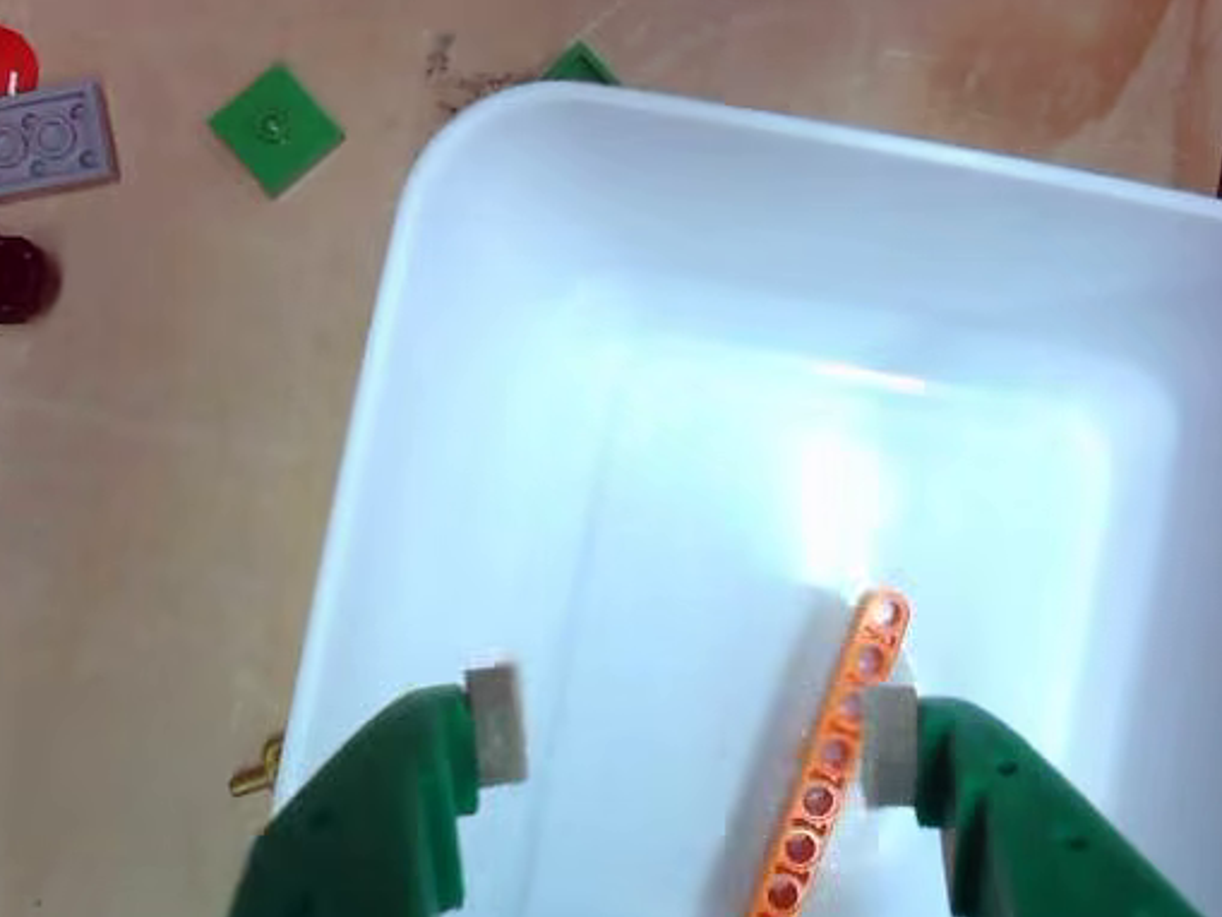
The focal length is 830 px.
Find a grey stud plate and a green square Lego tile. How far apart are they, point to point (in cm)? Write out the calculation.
Grey stud plate: at (46, 142), depth ≈ 25.4 cm
Green square Lego tile: at (277, 128), depth ≈ 25.9 cm
Offset in the image plane ≈ 7.1 cm
Depth offset = 25.9 - 25.4 = 0.5 cm
Total distance = √(offset in the image plane² + depth offset²) = √(7.1² + 0.5²) = 7.1 cm
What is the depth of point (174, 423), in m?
0.256
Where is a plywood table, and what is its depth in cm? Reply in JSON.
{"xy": [176, 394], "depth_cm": 25.6}
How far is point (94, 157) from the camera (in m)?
0.255
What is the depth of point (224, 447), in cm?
25.7
